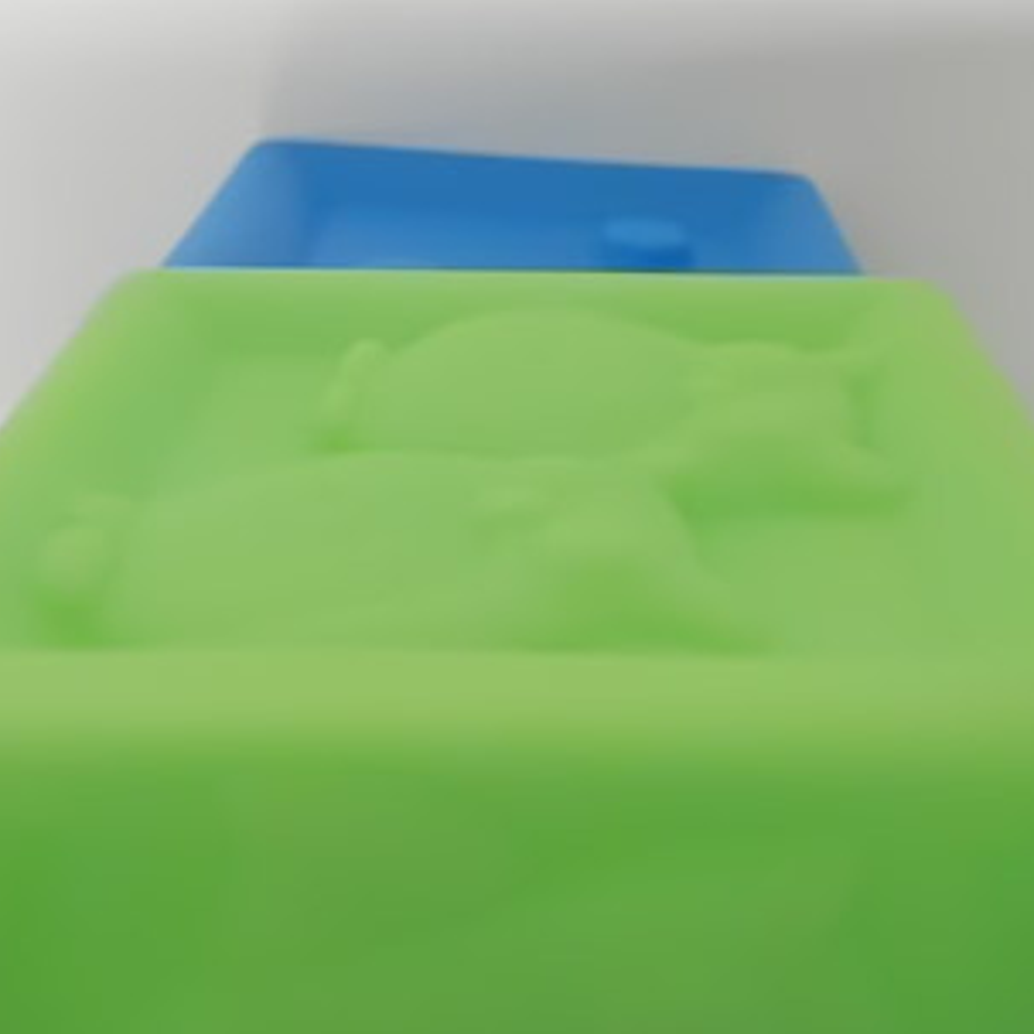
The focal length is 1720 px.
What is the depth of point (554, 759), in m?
0.066
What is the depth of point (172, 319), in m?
0.098
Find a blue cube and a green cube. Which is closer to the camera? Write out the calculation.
Blue cube: pixel (302, 199), depth ≈ 14.6 cm
Green cube: pixel (523, 779), depth ≈ 6.6 cm
Compare the depths: 6.6 < 14.6
Closer: green cube
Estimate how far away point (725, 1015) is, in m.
0.070
